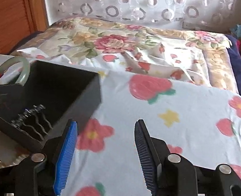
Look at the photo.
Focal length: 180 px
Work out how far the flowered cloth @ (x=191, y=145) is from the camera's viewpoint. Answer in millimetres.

Roughly 216 mm

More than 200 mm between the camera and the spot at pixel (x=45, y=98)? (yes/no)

Yes

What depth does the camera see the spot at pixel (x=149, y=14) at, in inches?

Roughly 71.7 in

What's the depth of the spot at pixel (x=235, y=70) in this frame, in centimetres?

Roughly 81.7 cm

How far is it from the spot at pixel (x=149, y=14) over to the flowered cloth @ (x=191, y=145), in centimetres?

Roughly 191.2 cm

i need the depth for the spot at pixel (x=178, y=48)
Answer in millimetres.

Roughly 997 mm

